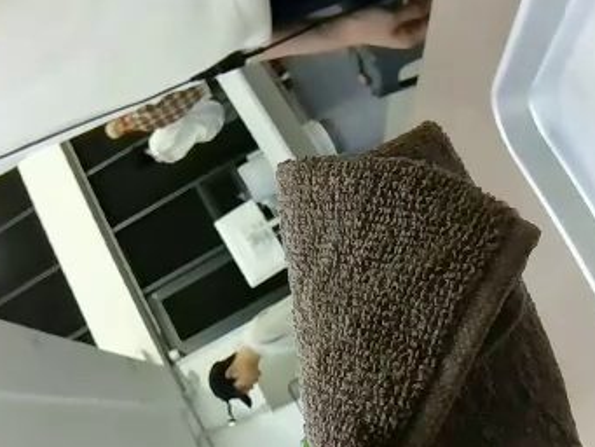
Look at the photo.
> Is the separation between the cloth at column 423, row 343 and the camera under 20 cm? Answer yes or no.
yes
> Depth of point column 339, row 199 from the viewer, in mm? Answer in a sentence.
The camera sees point column 339, row 199 at a depth of 134 mm.
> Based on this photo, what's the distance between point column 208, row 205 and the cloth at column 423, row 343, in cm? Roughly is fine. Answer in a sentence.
The distance separating point column 208, row 205 and the cloth at column 423, row 343 is roughly 589 cm.
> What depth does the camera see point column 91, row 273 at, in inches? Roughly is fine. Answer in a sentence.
Point column 91, row 273 appears at a camera distance of 219 in.
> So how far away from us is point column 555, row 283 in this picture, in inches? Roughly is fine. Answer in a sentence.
Point column 555, row 283 lies at roughly 22 in from the camera.
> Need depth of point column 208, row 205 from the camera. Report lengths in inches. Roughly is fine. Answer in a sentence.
From the lens, point column 208, row 205 is about 234 in away.
